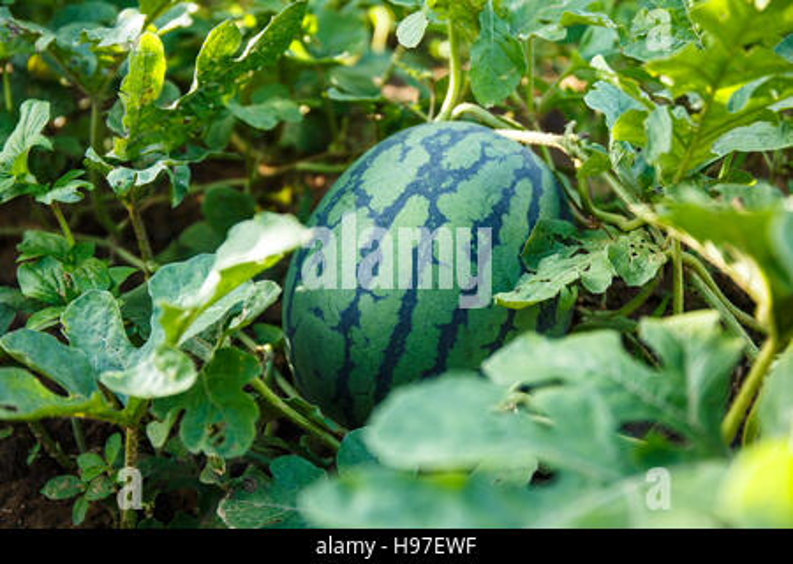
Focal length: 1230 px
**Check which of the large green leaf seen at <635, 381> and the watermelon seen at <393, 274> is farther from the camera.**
watermelon

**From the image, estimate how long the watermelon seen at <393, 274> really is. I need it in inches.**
9.2

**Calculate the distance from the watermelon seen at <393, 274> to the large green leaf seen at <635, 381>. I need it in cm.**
25.6

